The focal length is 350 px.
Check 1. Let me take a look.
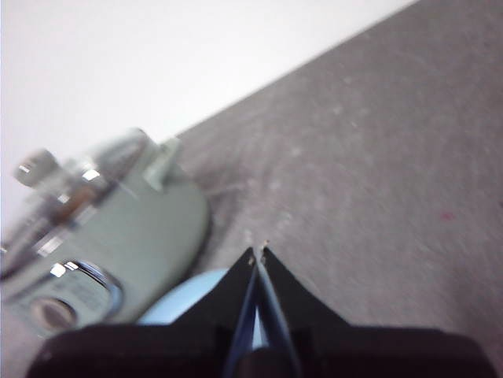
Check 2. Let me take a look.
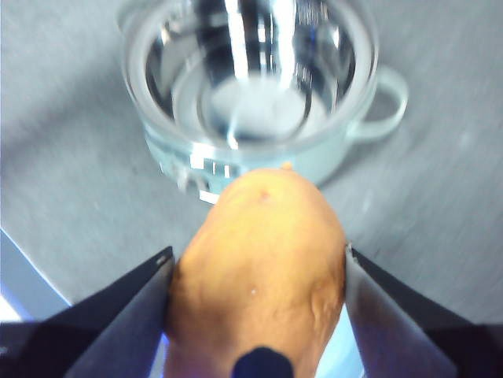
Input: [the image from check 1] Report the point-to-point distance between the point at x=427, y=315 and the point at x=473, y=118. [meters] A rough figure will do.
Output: 0.20 m
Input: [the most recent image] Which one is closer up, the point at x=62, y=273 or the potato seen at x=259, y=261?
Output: the potato seen at x=259, y=261
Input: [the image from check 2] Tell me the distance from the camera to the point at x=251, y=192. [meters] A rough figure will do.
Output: 0.14 m
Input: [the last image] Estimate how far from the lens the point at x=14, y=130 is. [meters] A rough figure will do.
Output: 0.46 m
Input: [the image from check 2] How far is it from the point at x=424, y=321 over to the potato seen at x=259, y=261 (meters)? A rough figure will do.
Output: 0.05 m
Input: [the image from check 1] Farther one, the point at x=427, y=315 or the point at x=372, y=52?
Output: the point at x=372, y=52
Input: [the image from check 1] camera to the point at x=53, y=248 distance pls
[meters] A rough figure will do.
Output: 0.33 m
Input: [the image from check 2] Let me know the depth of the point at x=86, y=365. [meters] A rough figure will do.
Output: 0.09 m
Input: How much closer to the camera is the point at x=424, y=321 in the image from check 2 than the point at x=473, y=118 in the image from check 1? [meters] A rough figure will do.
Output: 0.23 m
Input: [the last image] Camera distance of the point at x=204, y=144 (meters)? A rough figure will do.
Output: 0.30 m
